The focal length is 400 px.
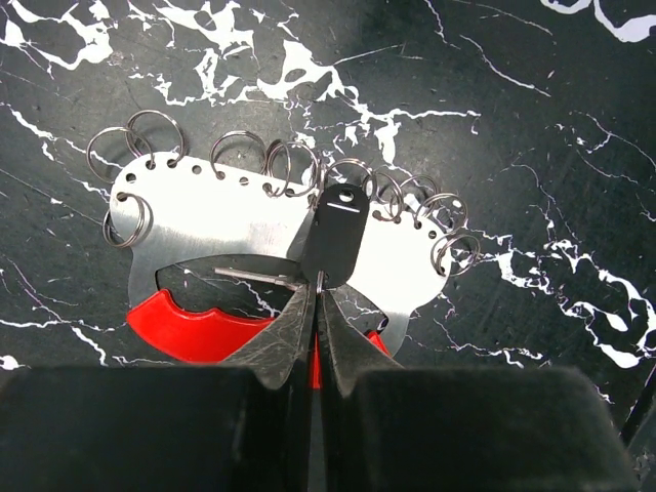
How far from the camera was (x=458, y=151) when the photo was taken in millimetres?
188

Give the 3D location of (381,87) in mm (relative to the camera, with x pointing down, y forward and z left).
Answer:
(-73, 181, -28)

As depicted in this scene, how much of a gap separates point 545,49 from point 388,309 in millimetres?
147

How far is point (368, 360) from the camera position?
8.2 cm

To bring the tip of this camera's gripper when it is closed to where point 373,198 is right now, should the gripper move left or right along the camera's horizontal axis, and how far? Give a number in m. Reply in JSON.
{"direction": "right", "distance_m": 0.026}

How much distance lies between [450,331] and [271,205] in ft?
0.341

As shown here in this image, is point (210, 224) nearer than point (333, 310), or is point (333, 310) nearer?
point (333, 310)

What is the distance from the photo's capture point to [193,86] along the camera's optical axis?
0.550ft

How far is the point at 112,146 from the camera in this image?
0.164 metres

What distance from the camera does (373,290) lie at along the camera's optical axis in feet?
0.600

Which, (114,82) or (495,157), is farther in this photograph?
(495,157)

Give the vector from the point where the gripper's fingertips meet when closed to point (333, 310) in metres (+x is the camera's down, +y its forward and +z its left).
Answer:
(-0.001, -0.030, -0.006)

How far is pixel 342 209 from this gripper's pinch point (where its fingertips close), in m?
0.039

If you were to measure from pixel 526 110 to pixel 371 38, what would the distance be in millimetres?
83

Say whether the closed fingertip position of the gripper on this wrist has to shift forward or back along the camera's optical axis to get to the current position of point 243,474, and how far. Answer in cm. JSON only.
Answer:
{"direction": "back", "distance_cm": 11.1}

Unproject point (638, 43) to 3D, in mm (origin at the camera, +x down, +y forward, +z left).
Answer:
(-103, 201, -160)

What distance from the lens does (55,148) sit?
6.32 inches

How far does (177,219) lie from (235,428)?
146 mm

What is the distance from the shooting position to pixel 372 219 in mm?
181

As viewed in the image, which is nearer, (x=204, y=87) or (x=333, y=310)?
(x=333, y=310)

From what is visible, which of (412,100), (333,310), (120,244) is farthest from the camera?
(412,100)

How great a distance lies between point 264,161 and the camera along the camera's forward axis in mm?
173

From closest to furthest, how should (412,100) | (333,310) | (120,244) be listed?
1. (333,310)
2. (120,244)
3. (412,100)

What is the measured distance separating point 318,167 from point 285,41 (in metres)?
0.056

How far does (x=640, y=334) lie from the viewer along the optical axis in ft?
0.693

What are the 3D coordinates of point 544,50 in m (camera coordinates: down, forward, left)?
(-0.096, 0.193, -0.109)
